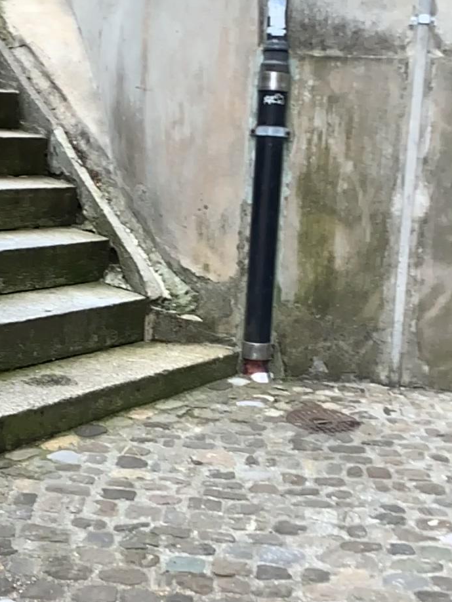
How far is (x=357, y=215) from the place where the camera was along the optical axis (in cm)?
408

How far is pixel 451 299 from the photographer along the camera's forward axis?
4.08 m

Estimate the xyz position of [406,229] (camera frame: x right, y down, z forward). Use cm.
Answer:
(70, -27, 407)

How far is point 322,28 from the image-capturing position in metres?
4.06

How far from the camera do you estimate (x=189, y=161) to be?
4175mm

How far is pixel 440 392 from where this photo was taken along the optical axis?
4.05m

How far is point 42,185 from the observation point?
4538 mm

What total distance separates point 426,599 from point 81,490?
3.36ft

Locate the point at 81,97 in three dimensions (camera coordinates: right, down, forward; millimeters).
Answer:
(-673, -949, 4894)

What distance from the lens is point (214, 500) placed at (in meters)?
3.00

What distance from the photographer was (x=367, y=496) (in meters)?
3.09

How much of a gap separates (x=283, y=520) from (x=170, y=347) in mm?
1250

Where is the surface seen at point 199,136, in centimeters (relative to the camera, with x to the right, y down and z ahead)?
(-10, -65, 414)

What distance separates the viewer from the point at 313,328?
4127 millimetres
